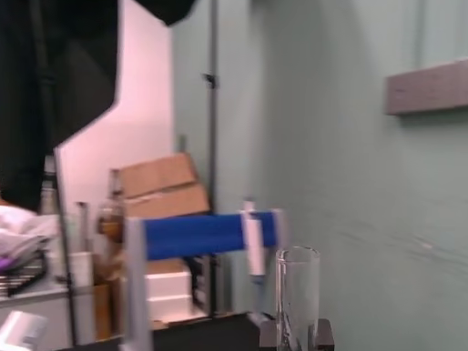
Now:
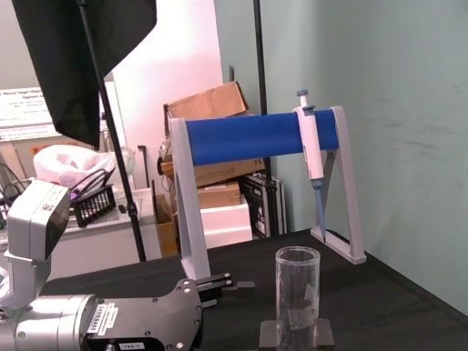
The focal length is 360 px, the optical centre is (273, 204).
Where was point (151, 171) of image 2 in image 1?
[90, 229]
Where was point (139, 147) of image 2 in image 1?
[79, 204]
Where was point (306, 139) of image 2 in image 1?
[250, 240]
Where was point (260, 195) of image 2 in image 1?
[203, 264]
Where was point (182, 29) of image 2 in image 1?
[138, 96]
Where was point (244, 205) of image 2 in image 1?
[186, 272]
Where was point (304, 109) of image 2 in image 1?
[250, 213]
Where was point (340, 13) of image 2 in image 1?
[286, 113]
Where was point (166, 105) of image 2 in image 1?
[114, 170]
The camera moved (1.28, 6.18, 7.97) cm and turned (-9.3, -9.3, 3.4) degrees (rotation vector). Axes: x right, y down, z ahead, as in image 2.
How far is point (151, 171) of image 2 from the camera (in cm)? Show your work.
Match in image 1: (90, 229)
Lens distortion: small
Without the rotation = (90, 229) rotated by (9.3, 9.3, -3.4) degrees = (159, 179)
Parallax in x = 159 - 151 = 8 px, too small to triangulate
Depth by eye ≈ 255.1 cm
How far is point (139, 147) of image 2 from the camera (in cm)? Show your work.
Match in image 1: (79, 204)
Lens distortion: small
Without the rotation = (79, 204) rotated by (9.3, 9.3, -3.4) degrees = (146, 156)
Parallax in y = 156 - 147 = 9 px, too small to triangulate
Depth by eye ≈ 248.7 cm
